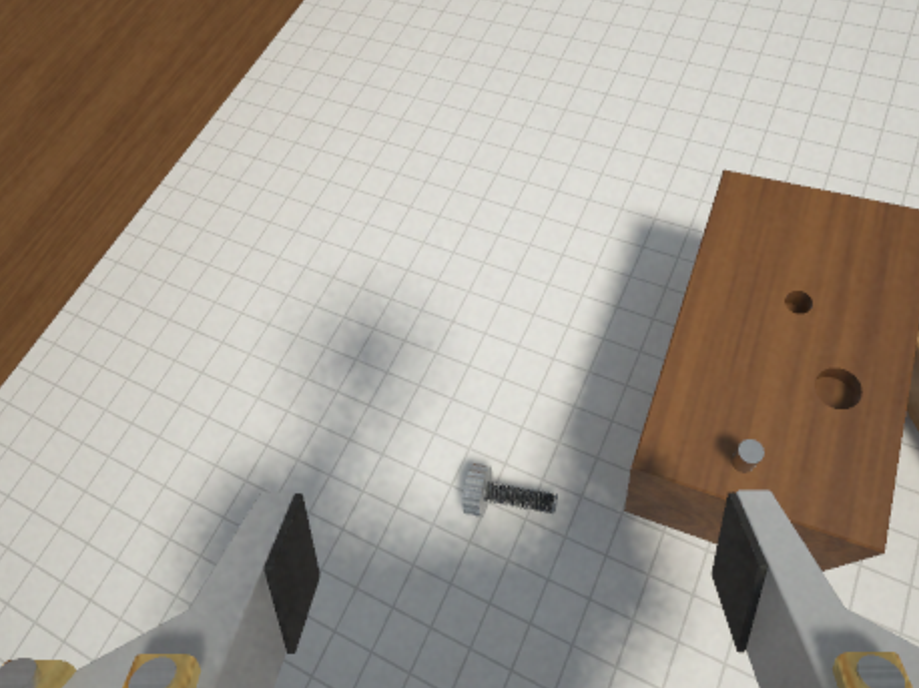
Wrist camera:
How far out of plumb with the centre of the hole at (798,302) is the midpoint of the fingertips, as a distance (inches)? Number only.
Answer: 3
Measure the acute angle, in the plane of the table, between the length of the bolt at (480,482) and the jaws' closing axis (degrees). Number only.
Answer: 12
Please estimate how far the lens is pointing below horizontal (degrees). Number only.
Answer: 63
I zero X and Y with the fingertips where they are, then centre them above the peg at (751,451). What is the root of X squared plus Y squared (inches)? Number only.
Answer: 2
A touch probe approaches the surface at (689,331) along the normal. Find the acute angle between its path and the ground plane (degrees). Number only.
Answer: 90
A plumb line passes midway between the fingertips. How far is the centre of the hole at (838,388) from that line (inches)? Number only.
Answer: 3
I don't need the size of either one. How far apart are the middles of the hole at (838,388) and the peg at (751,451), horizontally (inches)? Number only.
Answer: 1
